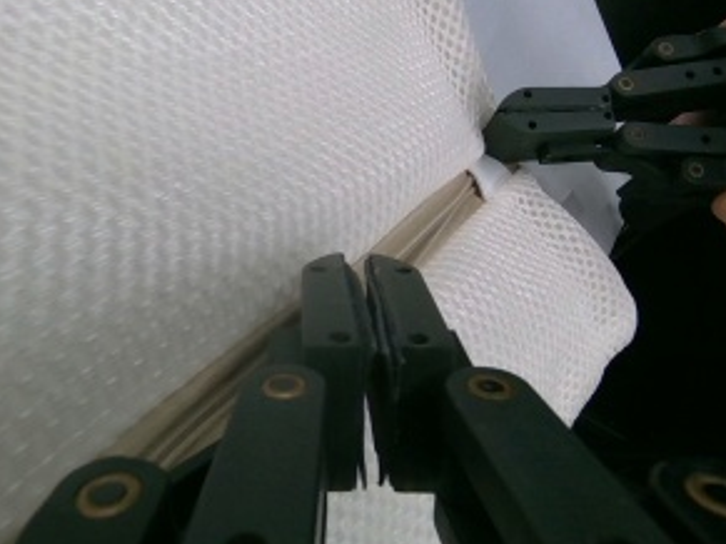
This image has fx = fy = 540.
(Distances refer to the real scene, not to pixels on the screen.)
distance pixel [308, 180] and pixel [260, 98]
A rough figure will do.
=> 26 mm.
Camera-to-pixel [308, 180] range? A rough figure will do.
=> 134 mm.
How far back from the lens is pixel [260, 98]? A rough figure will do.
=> 137 mm.
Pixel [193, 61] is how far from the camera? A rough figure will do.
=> 124 mm.
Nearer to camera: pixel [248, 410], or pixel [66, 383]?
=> Pixel [248, 410].
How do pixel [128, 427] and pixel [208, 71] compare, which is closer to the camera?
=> Pixel [128, 427].
